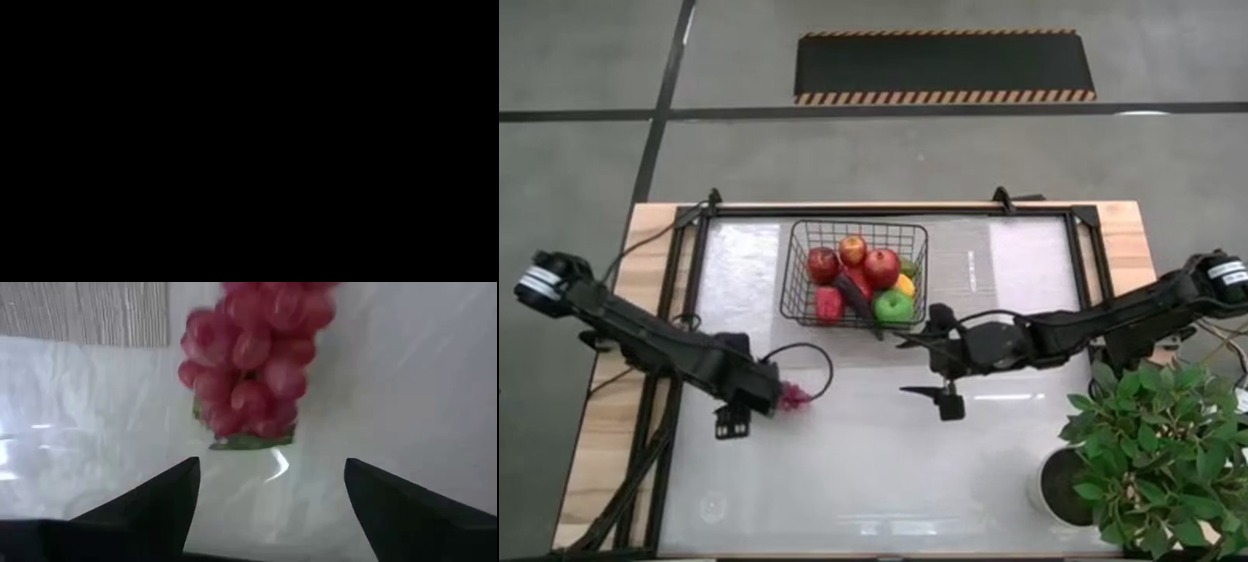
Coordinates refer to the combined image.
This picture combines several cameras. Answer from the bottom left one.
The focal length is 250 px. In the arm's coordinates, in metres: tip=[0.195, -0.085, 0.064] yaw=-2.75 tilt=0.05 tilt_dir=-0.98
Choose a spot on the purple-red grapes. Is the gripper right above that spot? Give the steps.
Purple-red grapes: at (252, 360)
Spot straight below the gripper: (267, 426)
Gap right in the image ≈ -0.010 m
Gap up in the image ≈ 0.045 m
Image right, in the arm's axes = (cos(yaw), sin(yaw)) = (cos(-2.75), sin(-2.75)) = (-0.924, -0.382)
Image up, in the arm's axes = (-sin(yaw), cos(yaw)) = (0.382, -0.924)
Move = gap right × image right + gap up × image up = -0.010 × (-0.924, -0.382) + 0.045 × (0.382, -0.924) = (0.026, -0.038) m
Goal = tip + move = (0.195, -0.085) + (0.026, -0.038) = (0.221, -0.123) m
Length of the move = √(0.026² + (-0.038)²) = 0.046 m
Lined up (within 0.02 m)? 0.046 ≥ 0.02, so no
